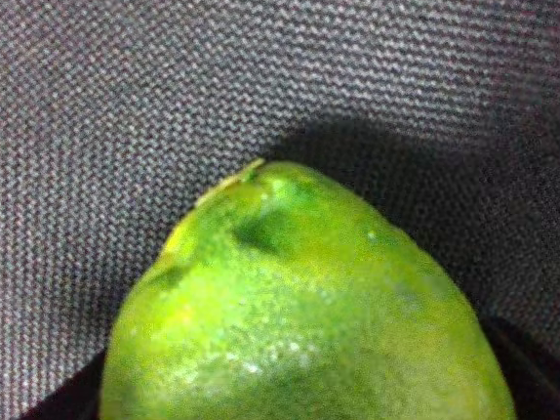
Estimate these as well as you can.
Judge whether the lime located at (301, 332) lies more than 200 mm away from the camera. no
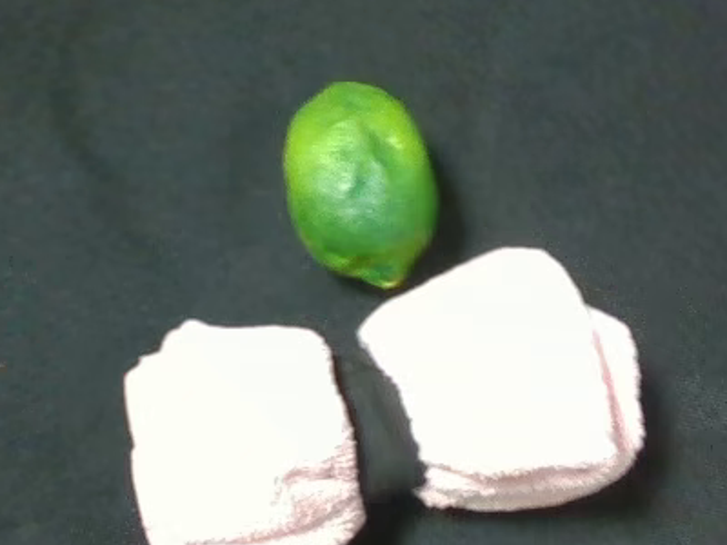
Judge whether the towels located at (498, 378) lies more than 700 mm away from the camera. no
